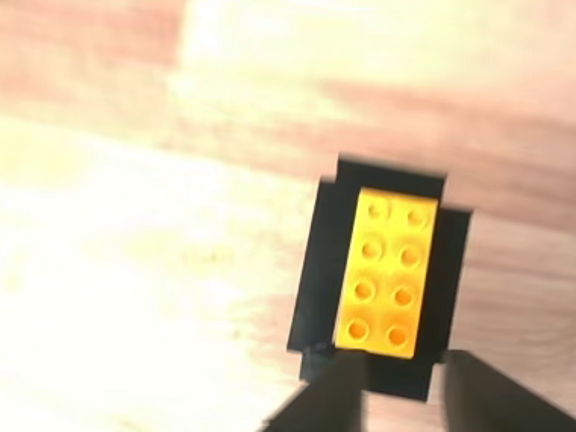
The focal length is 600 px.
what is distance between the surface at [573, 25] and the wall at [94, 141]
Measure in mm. not in this picture
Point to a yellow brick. [385, 273]
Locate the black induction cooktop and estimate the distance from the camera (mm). no black induction cooktop in this image
